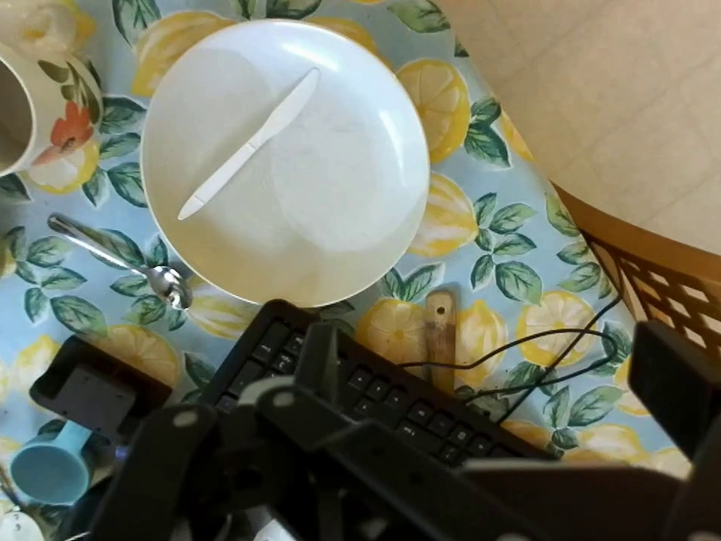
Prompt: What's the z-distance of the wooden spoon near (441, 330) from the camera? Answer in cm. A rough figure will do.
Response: 49 centimetres

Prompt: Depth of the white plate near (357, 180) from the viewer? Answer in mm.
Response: 444 millimetres

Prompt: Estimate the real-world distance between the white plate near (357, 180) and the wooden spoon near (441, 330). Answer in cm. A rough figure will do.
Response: 15 centimetres

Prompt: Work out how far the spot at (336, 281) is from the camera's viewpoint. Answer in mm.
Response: 460 millimetres

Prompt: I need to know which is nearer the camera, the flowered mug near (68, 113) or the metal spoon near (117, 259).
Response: the flowered mug

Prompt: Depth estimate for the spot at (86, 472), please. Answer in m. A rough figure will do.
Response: 0.51 metres

